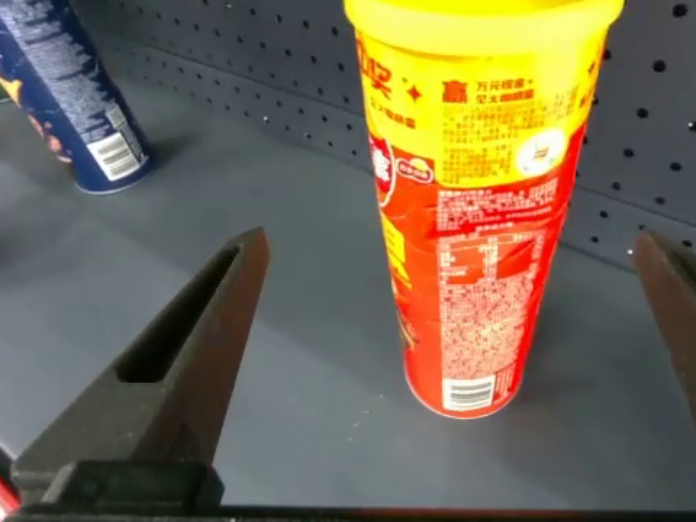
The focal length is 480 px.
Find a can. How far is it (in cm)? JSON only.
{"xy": [28, 36], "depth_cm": 29.1}
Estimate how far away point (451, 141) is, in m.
0.117
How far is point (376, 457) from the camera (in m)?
0.242
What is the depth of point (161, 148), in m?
0.421
